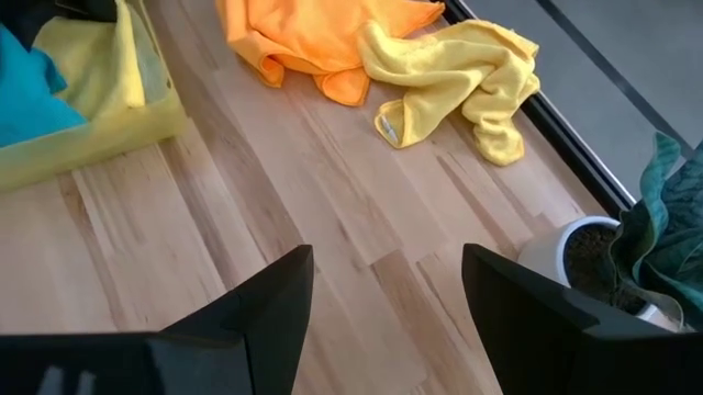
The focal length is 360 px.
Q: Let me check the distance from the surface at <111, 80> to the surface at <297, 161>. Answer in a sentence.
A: The distance is about 19.8 centimetres.
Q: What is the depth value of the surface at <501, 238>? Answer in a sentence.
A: Its depth is about 39.1 centimetres.
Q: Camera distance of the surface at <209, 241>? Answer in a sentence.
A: That's 35.9 centimetres.
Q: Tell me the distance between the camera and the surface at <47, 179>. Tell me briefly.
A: Approximately 36.4 centimetres.
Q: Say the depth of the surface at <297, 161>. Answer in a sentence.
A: I'd estimate 40.0 centimetres.
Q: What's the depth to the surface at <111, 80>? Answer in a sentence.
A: I'd say 34.6 centimetres.
